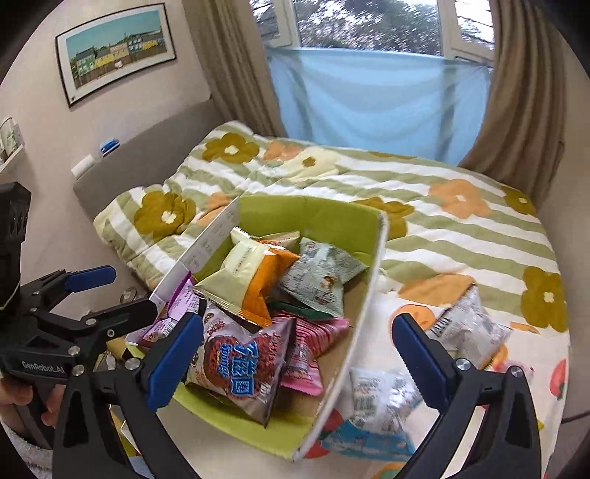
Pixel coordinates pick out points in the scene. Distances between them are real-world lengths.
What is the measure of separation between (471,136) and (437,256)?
1023 mm

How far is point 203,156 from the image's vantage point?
1104 mm

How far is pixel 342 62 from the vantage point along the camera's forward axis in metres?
0.990

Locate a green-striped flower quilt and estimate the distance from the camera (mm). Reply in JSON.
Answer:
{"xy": [443, 228], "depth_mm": 689}

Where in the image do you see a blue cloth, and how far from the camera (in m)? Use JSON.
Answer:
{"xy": [380, 103], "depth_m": 1.100}

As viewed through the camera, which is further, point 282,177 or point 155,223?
point 282,177

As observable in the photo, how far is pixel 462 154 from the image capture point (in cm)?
105.7

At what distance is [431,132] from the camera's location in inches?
42.43

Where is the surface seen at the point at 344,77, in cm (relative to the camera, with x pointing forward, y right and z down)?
(106.3, 30.0, -105.5)

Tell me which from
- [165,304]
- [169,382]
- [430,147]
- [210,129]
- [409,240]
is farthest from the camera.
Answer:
[210,129]

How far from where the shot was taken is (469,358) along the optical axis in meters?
0.217

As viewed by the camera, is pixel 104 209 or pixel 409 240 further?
pixel 104 209

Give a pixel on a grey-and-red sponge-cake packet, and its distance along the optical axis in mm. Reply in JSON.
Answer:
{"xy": [236, 365], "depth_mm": 201}

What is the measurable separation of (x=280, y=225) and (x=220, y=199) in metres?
0.685

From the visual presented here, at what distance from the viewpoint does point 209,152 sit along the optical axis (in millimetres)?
1114

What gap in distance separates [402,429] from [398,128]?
1479mm

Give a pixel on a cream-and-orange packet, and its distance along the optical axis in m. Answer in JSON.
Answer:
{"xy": [243, 276], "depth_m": 0.278}

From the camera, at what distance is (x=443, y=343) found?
0.250 metres

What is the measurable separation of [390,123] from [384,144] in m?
0.152

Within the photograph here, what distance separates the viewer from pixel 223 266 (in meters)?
0.291

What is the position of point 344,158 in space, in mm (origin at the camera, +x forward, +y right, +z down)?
(1065, 251, -470)
